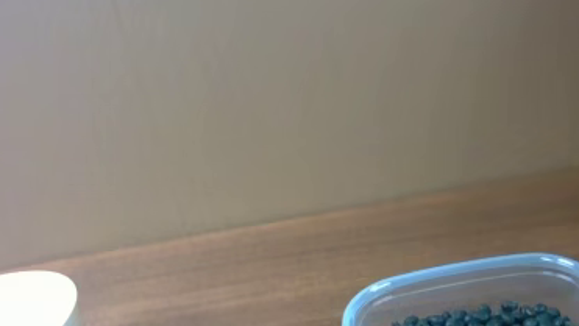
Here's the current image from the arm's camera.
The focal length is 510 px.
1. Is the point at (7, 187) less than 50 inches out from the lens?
yes
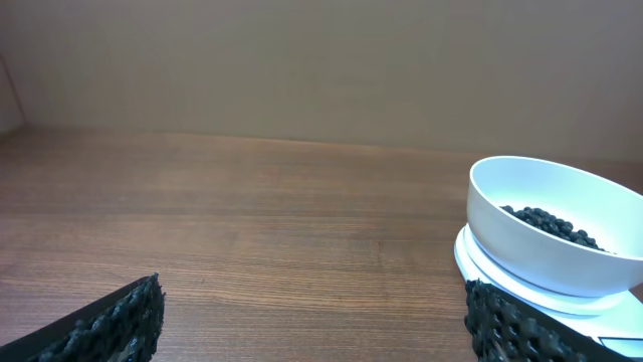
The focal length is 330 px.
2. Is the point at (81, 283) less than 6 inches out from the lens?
no
